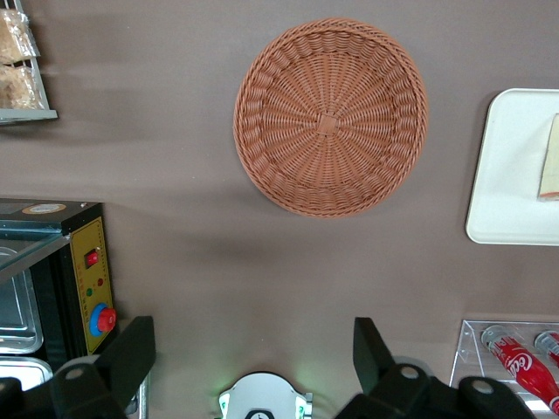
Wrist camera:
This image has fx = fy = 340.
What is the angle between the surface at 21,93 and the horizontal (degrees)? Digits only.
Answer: 15
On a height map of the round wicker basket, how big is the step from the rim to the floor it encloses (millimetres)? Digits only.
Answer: 45
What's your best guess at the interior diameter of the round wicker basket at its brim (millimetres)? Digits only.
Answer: 277
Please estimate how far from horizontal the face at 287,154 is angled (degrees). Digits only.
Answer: 2
